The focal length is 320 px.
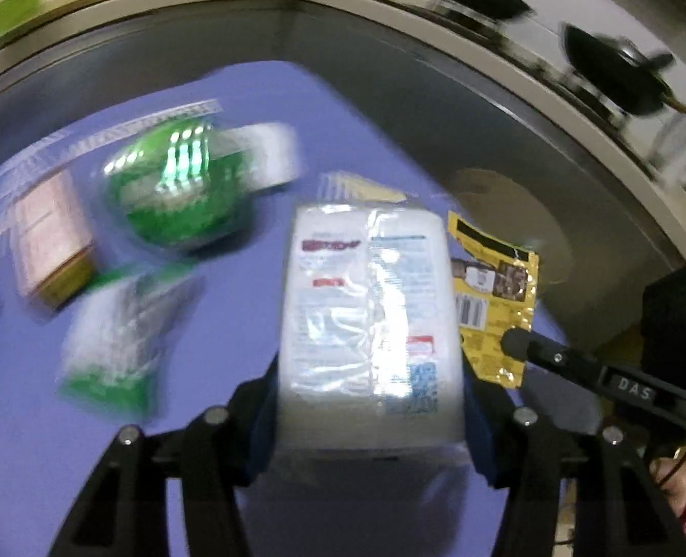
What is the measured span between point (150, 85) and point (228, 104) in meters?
0.381

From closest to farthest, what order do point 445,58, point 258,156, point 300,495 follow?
point 300,495, point 258,156, point 445,58

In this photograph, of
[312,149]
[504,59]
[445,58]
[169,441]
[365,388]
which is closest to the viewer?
[169,441]

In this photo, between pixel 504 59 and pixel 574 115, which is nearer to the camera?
pixel 574 115

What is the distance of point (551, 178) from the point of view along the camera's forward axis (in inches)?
18.70

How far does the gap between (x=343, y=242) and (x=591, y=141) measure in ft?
1.767

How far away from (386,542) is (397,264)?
0.157m

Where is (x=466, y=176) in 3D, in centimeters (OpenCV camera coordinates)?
(17.7, -15.0, 41.9)

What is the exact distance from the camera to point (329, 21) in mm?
550

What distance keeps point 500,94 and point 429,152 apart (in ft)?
0.668

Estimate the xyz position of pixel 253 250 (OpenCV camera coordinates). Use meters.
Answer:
(-0.061, -0.019, 0.210)

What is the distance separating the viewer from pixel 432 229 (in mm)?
119

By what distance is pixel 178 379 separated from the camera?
0.154 meters

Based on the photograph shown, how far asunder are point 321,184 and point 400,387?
0.205m

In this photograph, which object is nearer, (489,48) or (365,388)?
(365,388)

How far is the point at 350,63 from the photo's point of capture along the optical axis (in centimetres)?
59.2

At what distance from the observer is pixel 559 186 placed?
18.57 inches

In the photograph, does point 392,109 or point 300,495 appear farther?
point 392,109

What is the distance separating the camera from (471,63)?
17.20 inches

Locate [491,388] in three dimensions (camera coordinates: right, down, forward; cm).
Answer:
(4.5, 3.4, 8.6)

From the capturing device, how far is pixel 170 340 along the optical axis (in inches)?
6.45

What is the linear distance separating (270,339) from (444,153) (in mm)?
563

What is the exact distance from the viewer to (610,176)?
391 mm
